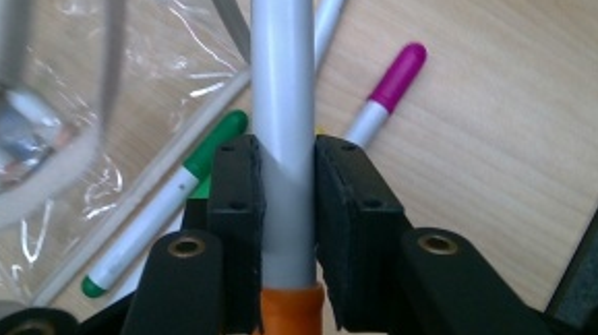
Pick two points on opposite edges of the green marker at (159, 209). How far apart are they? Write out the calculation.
Real size ≈ 13.3 cm
Endpoints: (86, 295), (243, 114)
Size in the image = √((243 - 86)² + (295 - 114)²) = 240 px
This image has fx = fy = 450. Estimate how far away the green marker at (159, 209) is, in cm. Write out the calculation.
Depth = focal length · real size / size in the image = 450 · 13.3 / 240 = 24.9 cm
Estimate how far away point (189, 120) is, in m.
0.277
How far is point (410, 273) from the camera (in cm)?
7.0
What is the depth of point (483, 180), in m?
0.255
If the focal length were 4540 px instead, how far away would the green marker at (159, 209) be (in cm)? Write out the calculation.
Depth = focal length · real size / size in the image = 4540 · 13.3 / 240 = 251.6 cm
